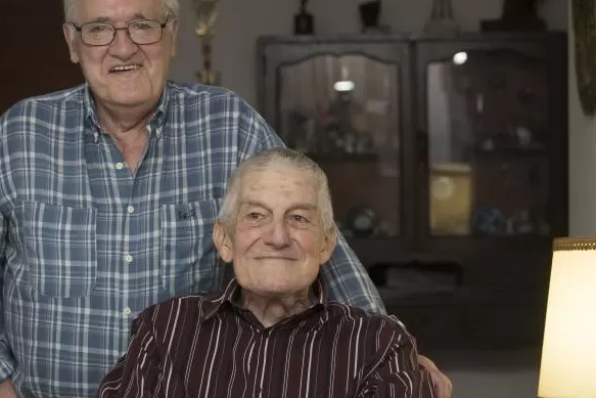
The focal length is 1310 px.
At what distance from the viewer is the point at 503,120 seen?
16.4 feet

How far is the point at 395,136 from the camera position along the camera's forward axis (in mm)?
5018

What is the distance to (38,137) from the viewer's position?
90.6 inches

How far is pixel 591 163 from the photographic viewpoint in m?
3.37

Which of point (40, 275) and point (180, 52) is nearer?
point (40, 275)

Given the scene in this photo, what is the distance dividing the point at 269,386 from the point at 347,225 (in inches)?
118

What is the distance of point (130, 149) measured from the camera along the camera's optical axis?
2.31m

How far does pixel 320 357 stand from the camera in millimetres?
2047

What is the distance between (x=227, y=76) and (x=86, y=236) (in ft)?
10.1

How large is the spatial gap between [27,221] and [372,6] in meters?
3.00

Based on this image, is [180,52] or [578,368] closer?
[578,368]

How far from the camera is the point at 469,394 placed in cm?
520

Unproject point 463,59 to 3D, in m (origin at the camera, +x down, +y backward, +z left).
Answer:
(-0.53, -4.98, -0.63)

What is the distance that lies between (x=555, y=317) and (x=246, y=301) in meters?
0.61

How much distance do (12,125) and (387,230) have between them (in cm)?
282

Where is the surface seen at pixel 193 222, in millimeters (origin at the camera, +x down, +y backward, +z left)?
(40, -2252, 179)

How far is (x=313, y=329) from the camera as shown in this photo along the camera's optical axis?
2.09m

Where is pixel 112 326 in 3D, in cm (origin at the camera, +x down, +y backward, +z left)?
(22, -222, 31)

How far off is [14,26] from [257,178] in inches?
133

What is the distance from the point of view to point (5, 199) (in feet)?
7.49

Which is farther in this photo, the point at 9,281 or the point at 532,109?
the point at 532,109
